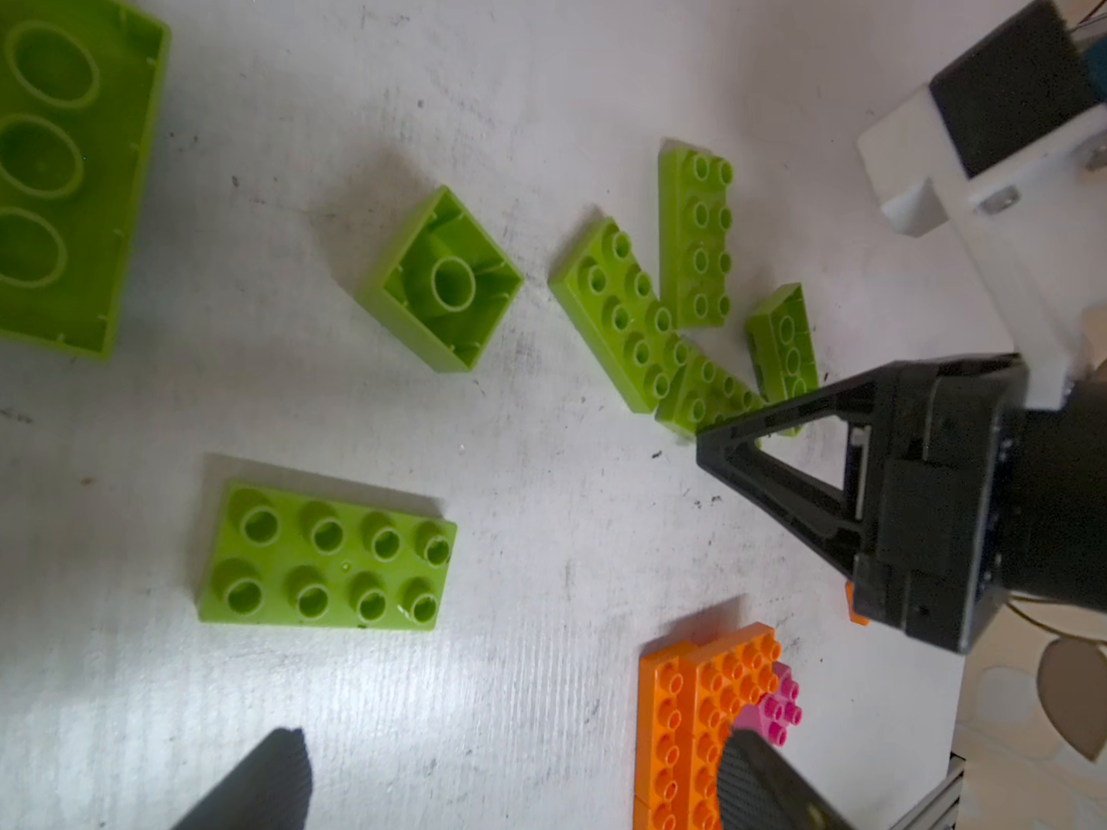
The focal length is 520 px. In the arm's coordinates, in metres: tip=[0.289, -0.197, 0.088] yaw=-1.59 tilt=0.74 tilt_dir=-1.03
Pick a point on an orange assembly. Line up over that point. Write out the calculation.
Orange assembly: pixel (666, 756)
Spot straight below the gripper: (377, 637)
Gap right in the picture ≈ 0.129 m
Gap up in the picture ≈ -0.084 m
Picture right, in the arm's axes = (cos(yaw), sin(yaw)) = (cos(-1.59), sin(-1.59)) = (-0.019, -1.000)
Picture up, in the arm's axes = (-sin(yaw), cos(yaw)) = (1.000, -0.019)
Move = gap right × picture right + gap up × picture up = 0.129 × (-0.019, -1.000) + (-0.084) × (1.000, -0.019) = (-0.086, -0.127) m
Target = tip + move = (0.289, -0.197) + (-0.086, -0.127) = (0.203, -0.324) m
Distance to move = √((-0.086)² + (-0.127)²) = 0.153 m
Lined up before moving (within 0.02 m)? 0.153 ≥ 0.02, so no
